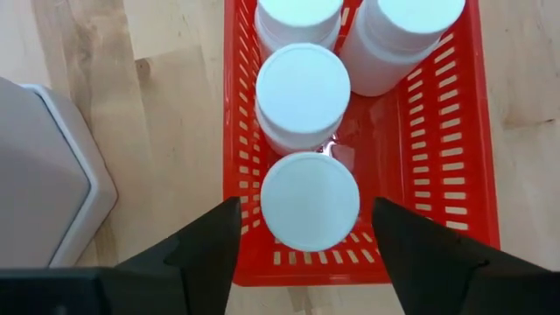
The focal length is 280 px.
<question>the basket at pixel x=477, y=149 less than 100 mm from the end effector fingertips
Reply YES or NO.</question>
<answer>YES</answer>
